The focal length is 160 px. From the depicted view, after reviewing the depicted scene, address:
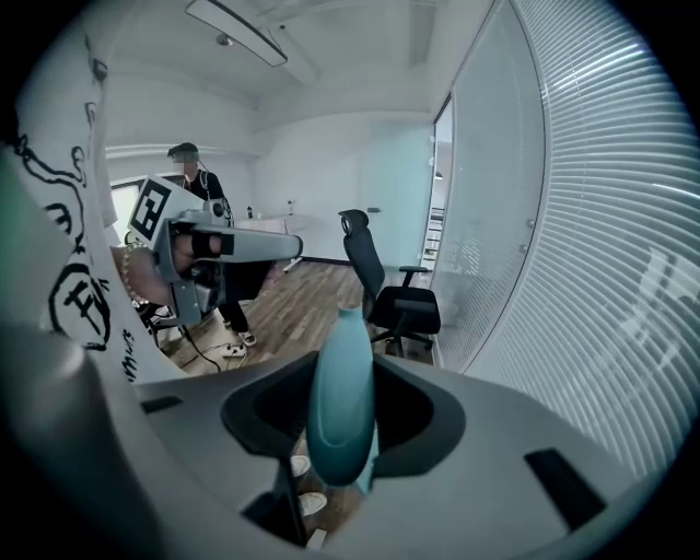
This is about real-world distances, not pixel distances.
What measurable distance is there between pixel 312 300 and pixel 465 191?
1.995 meters

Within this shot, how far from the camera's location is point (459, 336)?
0.935m

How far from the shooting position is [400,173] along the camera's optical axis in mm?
2162

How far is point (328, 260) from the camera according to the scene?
3155mm

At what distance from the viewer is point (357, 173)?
7.602ft

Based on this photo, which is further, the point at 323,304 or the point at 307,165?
the point at 307,165

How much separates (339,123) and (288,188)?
1418 mm

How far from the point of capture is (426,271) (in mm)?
1358

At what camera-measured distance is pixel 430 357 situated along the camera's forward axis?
1292 mm

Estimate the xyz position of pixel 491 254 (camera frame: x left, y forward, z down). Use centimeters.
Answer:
(-74.6, 70.0, -11.2)

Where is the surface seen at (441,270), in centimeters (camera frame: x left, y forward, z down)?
(-89.8, 148.3, -4.8)

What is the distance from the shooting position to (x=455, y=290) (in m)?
1.119

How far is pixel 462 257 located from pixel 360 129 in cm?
236.3

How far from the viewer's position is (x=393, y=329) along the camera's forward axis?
1105 mm

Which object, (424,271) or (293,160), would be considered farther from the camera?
(293,160)

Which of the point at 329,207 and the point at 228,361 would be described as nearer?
the point at 228,361

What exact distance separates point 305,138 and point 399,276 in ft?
9.225

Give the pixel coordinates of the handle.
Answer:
[341, 395]
